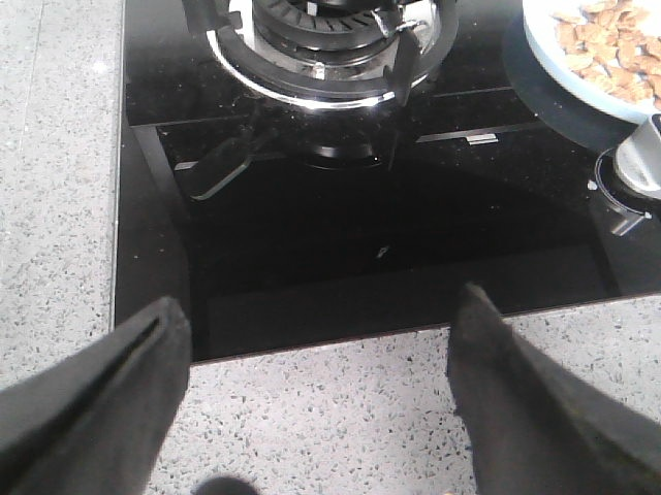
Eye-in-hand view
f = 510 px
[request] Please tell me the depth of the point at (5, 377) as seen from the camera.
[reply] Roughly 24.9 cm.
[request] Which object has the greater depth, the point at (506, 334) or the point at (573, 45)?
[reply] The point at (573, 45) is further.
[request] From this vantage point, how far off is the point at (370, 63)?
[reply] About 34.5 cm from the camera.
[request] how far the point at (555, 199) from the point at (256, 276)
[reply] approx 18.6 cm
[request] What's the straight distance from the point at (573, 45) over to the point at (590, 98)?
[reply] They're about 6.0 cm apart.
